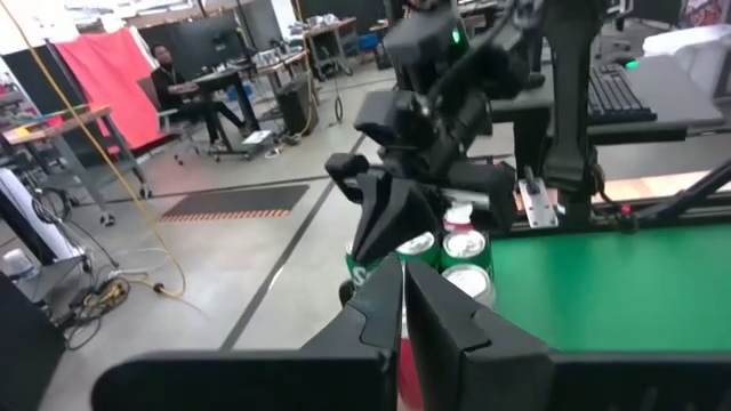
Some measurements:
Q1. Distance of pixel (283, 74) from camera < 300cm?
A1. no

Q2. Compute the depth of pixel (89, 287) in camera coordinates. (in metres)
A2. about 2.599m

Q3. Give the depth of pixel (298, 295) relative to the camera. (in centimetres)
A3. about 201.7cm

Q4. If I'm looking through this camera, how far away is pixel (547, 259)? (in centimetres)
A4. about 64.6cm

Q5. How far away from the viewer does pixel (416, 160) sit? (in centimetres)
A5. about 31.2cm

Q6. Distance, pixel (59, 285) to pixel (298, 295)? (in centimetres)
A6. about 201.4cm

